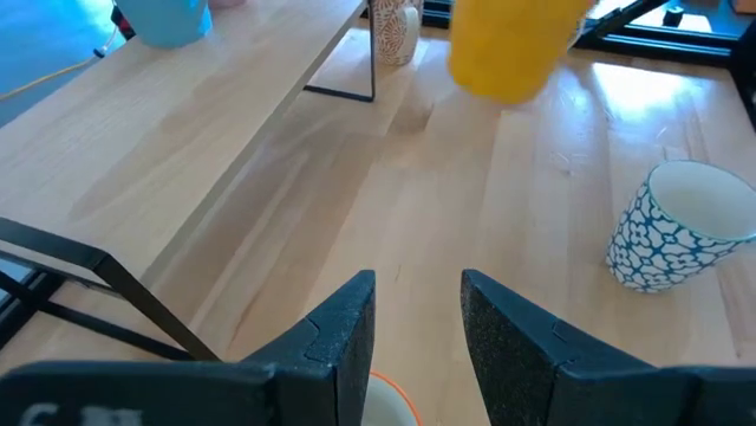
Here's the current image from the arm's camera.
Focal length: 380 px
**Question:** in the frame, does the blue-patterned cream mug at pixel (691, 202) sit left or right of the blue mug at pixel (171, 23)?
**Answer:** right

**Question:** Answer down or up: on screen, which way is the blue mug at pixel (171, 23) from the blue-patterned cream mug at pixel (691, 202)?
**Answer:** up

